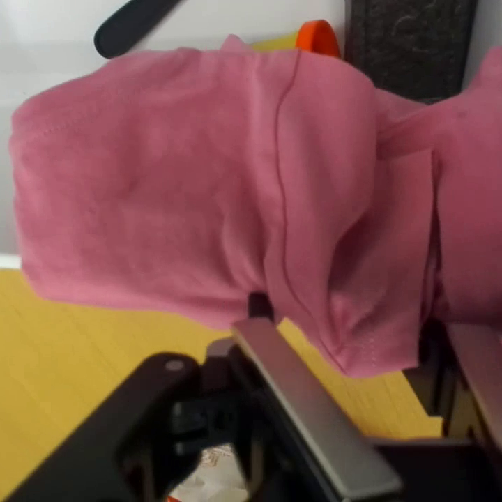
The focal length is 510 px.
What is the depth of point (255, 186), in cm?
15.0
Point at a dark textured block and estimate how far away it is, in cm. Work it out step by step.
Location: (411, 42)
Edges: (345, 51), (468, 51)
Apparent size = 468 - 345 = 123 px
Actual size ≈ 5.4 cm
Depth = focal length × actual size / apparent size = 510 × 5.4 / 123 = 22.4 cm
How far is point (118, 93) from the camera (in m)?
0.17
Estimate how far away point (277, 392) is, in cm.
9.9
